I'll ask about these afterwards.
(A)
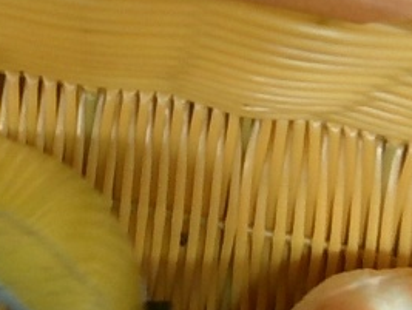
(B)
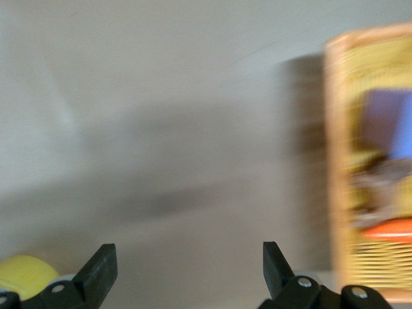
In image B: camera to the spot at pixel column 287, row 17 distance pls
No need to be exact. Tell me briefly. Estimated at 27 centimetres.
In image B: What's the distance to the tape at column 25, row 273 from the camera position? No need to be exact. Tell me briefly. Around 32 centimetres.
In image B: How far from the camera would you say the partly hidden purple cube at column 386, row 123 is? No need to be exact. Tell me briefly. The partly hidden purple cube at column 386, row 123 sits about 24 centimetres away.
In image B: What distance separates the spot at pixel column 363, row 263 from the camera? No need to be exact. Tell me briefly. That's 30 centimetres.
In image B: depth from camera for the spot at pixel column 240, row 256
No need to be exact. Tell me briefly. About 34 centimetres.
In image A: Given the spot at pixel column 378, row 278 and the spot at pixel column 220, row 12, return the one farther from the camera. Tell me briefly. The spot at pixel column 378, row 278 sits farther back.
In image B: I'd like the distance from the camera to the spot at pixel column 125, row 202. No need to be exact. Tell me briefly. 33 centimetres from the camera.
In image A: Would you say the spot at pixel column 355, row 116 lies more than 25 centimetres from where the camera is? No
